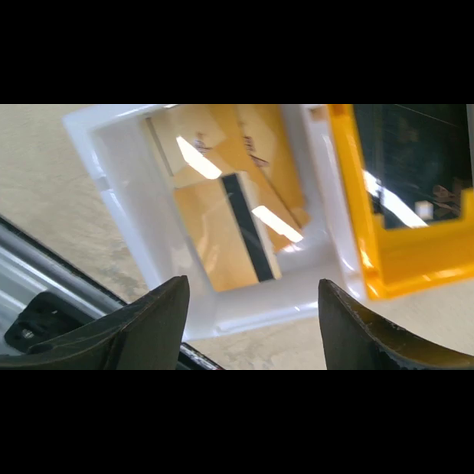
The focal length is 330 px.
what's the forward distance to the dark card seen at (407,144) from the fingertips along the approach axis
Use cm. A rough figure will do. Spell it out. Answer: Ten centimetres.
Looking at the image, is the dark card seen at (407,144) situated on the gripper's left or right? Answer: Right.
